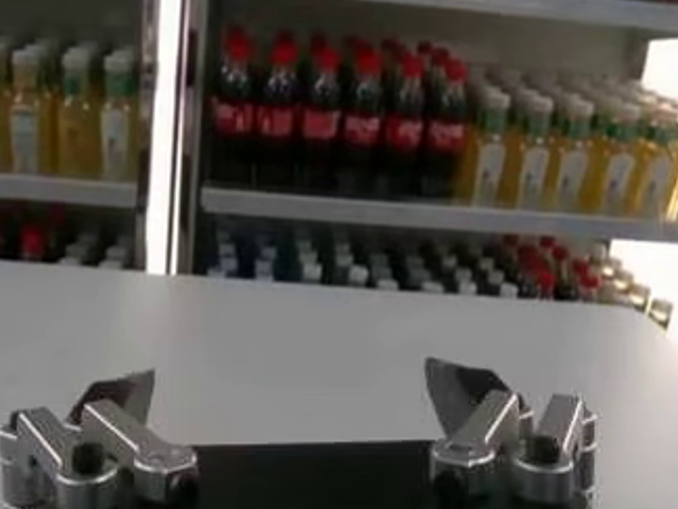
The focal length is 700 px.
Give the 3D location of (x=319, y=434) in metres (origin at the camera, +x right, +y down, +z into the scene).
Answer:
(-0.013, 0.109, 0.425)

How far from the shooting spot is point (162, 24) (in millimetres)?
932

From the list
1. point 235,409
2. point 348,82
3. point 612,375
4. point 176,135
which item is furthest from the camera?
point 348,82

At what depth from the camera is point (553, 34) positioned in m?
1.479

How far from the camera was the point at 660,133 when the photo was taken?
1205 mm

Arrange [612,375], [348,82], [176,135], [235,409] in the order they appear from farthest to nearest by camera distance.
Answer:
[348,82] → [176,135] → [612,375] → [235,409]

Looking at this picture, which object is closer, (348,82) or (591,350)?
(591,350)

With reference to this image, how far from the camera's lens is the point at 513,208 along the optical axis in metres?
1.211

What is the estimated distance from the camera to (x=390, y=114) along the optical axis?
1.143m

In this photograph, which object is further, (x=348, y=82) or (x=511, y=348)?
(x=348, y=82)

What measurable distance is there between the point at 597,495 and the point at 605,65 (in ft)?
4.277

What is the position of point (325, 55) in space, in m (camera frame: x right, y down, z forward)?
(-0.024, -0.321, 1.113)

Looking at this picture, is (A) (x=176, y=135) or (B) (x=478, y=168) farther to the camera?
(B) (x=478, y=168)

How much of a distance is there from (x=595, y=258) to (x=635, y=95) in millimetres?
327

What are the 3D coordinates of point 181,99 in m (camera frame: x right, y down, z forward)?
(-0.227, -0.222, 0.972)

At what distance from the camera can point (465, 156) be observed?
1189 millimetres

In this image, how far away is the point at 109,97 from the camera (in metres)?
1.074

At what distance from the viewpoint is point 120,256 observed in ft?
3.908

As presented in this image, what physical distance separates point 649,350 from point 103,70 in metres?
0.909

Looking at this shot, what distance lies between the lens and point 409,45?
56.30 inches

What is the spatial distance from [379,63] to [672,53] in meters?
0.703

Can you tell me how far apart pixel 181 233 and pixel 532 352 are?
0.658 meters

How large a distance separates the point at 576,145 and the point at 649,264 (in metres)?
0.830
